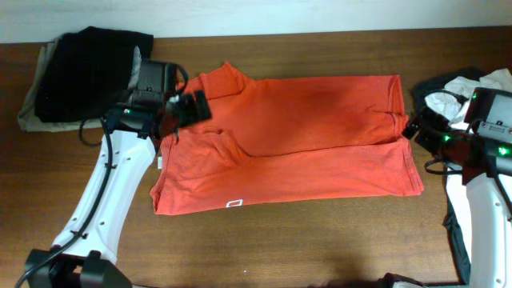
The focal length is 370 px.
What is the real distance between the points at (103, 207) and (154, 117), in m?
0.148
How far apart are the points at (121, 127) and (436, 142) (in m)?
0.530
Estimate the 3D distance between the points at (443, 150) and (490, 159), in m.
0.145
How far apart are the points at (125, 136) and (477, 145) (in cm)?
48.7
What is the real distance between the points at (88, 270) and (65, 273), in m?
0.091
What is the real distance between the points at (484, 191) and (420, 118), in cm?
23.4
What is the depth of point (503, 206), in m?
0.452
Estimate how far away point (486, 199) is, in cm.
46.3
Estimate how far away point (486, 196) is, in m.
0.464
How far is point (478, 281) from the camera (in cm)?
43.3
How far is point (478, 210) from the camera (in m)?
0.475
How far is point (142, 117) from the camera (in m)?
0.525
